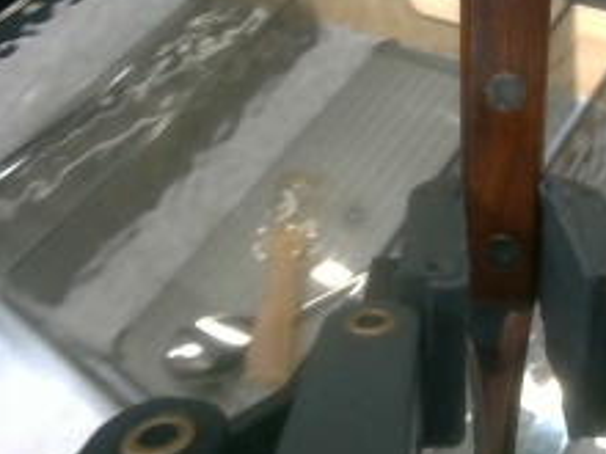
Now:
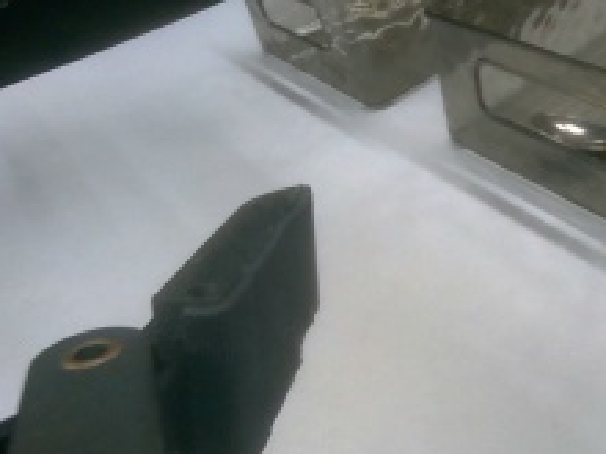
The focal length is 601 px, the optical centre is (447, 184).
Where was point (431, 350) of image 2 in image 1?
out of view
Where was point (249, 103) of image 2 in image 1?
out of view
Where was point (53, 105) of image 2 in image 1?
out of view
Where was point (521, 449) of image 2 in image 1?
out of view
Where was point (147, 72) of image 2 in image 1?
out of view
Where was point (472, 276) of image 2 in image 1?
out of view
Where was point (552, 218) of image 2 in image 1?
out of view
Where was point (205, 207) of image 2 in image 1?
out of view
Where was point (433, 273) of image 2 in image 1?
out of view
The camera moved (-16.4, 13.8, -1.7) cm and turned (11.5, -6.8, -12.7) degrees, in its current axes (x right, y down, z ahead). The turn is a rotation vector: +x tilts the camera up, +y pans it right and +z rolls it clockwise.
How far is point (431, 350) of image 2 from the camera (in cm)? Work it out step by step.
In image 1: out of view, so can't triangulate
Depth by eye ≈ 22.8 cm
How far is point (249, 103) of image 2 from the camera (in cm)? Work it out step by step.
In image 1: out of view, so can't triangulate
Depth by eye ≈ 39.4 cm
